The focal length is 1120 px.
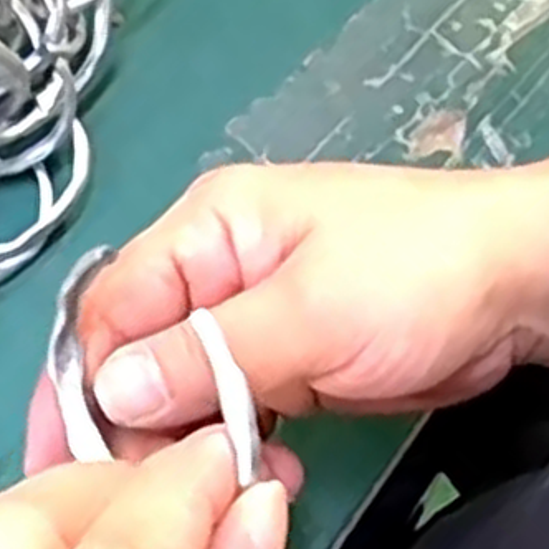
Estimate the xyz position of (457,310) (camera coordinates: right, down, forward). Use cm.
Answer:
(4.0, 0.8, 24.7)

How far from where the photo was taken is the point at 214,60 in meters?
0.374

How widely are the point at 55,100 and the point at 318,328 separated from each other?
0.468ft

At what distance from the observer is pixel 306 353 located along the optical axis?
9.53 inches

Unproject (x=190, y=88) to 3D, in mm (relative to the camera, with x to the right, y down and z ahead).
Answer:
(-28, -62, 370)

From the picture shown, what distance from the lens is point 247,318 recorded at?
0.243m

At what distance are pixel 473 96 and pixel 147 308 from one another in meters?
0.162

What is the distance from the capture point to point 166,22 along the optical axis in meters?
0.377

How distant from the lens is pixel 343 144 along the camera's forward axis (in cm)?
36.4

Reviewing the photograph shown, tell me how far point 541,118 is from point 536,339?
11.9 cm

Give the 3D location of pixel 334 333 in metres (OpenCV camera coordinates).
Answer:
(0.013, 0.012, 0.240)

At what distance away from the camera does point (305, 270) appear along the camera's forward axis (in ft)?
0.784

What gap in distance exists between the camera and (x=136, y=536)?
0.174m

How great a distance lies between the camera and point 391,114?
0.367m

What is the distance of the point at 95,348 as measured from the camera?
0.252m

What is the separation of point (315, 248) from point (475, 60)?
0.157 m

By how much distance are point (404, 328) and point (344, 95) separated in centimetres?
14.6
